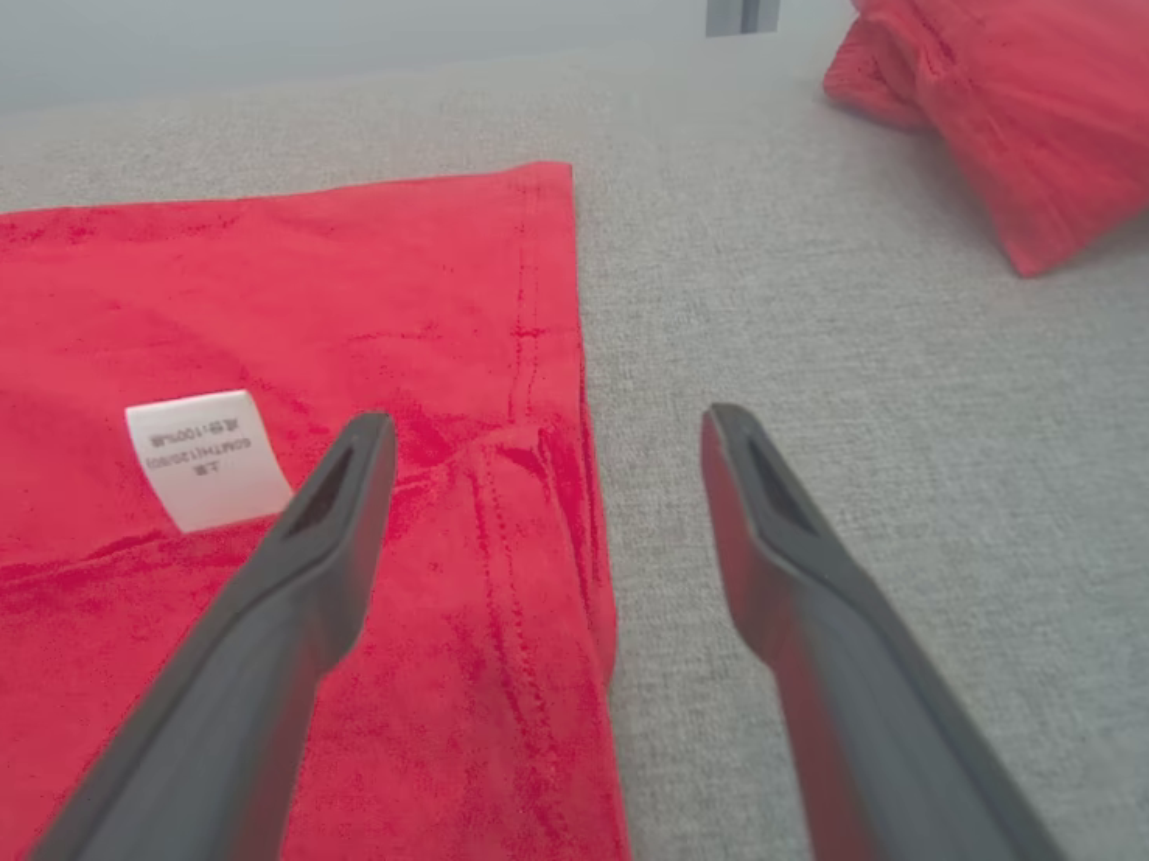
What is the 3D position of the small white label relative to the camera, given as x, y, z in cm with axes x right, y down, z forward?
(-6.7, 1.3, 15.0)
